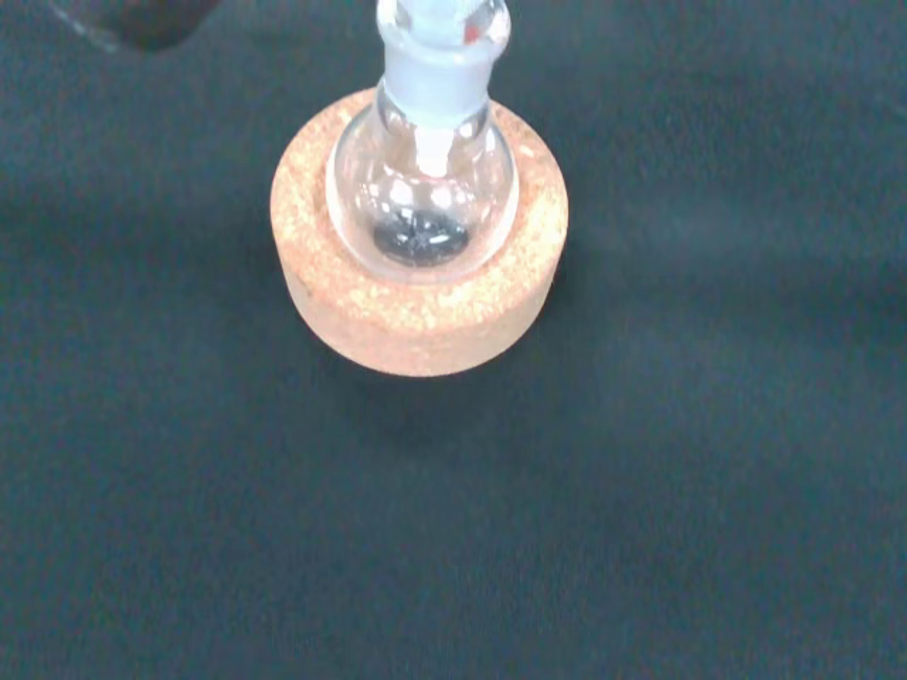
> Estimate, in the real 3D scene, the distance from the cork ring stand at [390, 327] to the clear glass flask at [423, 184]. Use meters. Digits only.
0.036
